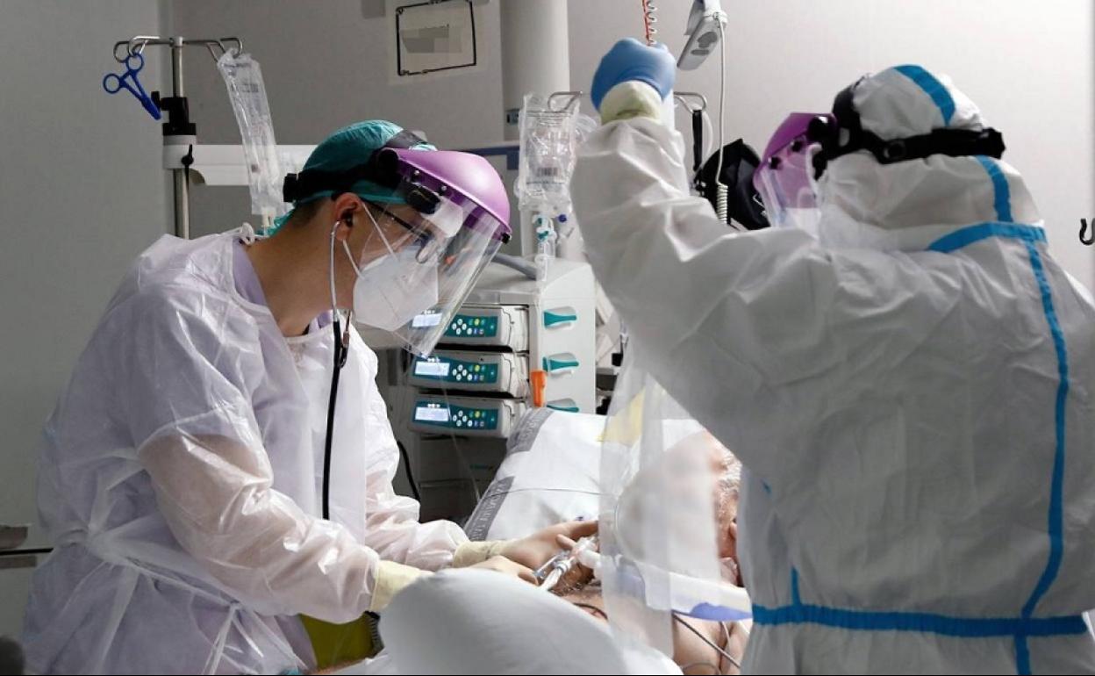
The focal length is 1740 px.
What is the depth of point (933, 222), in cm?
174.4
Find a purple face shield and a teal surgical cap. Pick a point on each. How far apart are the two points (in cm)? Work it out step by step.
Purple face shield: at (445, 231), depth ~ 207.4 cm
Teal surgical cap: at (349, 157), depth ~ 205.7 cm
Gap across the image ~ 14.1 cm
Depth gap = 207.4 - 205.7 = 1.7 cm
Distance = sqrt(gap across the image**2 + depth gap**2) = sqrt(14.1**2 + 1.7**2) = 14.2 cm
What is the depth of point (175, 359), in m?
1.93
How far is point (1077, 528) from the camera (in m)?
1.72
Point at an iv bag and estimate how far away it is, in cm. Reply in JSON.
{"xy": [254, 132], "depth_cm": 256.6}
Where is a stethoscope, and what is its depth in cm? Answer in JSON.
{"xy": [334, 378], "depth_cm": 211.6}
